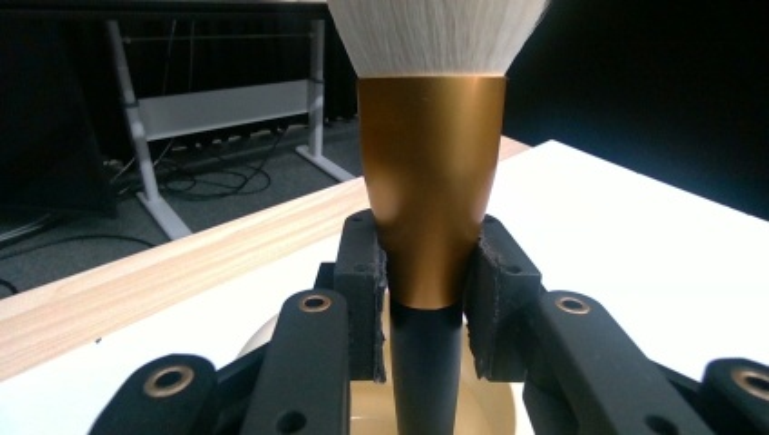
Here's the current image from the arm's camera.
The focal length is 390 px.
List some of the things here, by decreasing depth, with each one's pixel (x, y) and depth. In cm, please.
black cable: [180, 183], 170.3 cm
white metal desk frame: [162, 116], 147.1 cm

